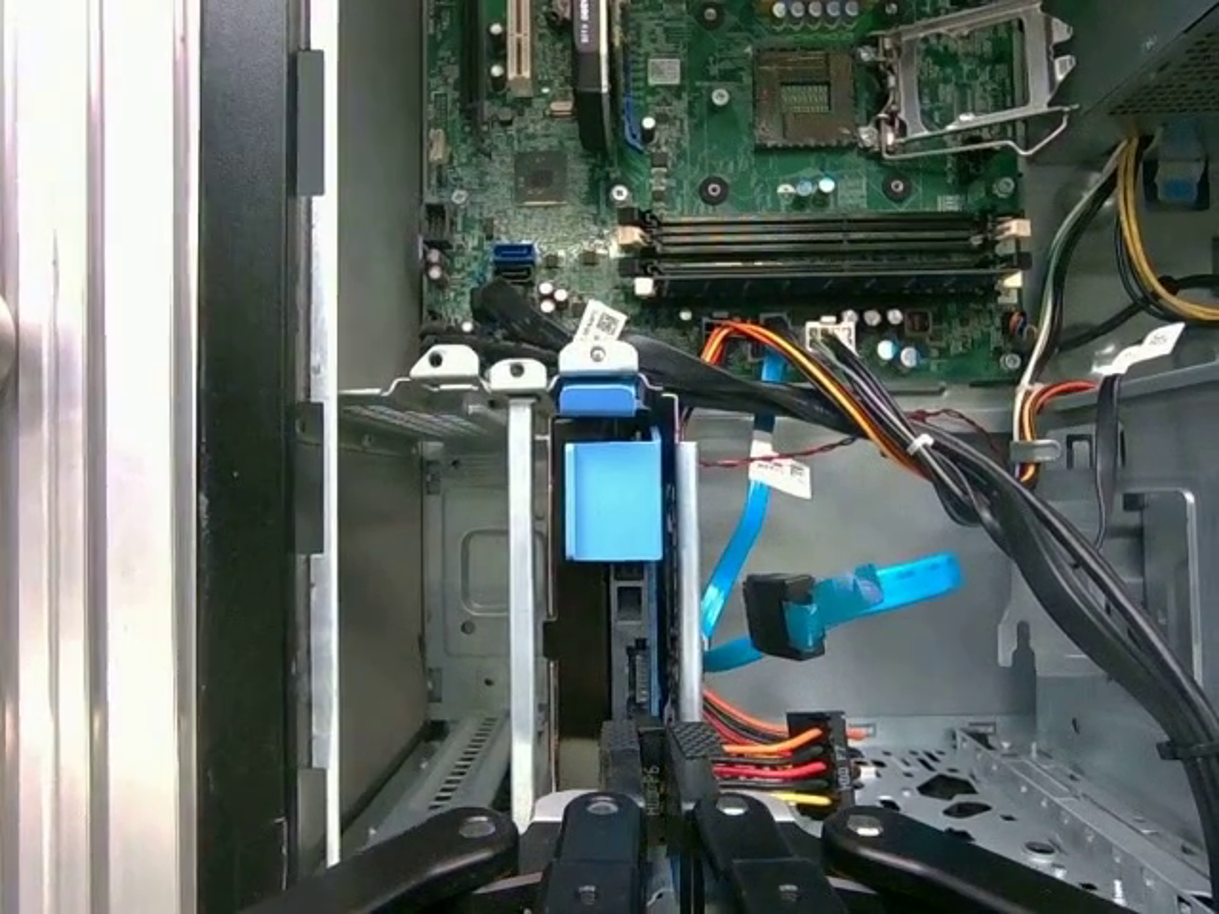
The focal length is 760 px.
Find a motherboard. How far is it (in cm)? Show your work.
Pixel: (661, 160)
Edges: (427, 191), (1019, 191)
Span in the image = 1019 - 427 = 592 px
Physical span ≈ 24.2 cm
Depth = focal length · physical span / span in the image = 760 · 24.2 / 592 = 31.1 cm
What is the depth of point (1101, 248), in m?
0.309
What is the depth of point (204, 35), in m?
0.155
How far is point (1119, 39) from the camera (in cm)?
25.5
